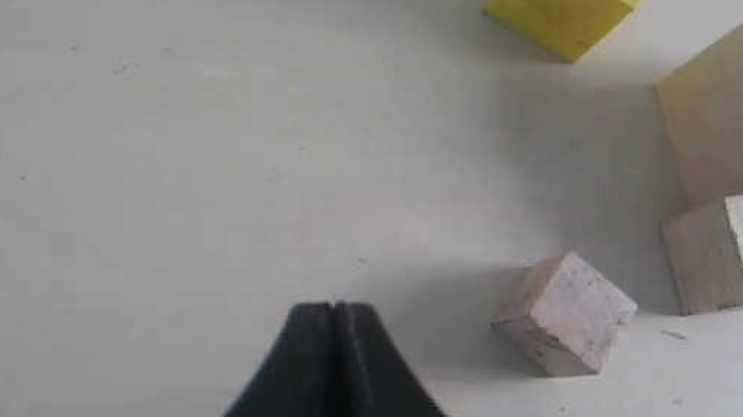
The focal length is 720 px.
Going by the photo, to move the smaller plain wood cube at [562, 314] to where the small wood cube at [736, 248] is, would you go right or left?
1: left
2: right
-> 2
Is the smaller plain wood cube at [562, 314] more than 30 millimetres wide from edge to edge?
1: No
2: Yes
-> 2
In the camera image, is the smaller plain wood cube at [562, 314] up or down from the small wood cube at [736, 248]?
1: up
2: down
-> 2
